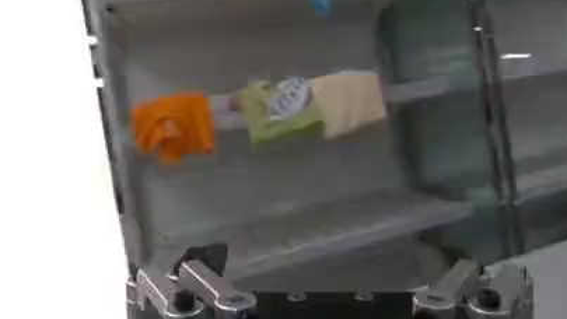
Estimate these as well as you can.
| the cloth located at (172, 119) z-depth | 107.3 centimeters |
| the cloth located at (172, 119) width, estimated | 18.2 centimeters |
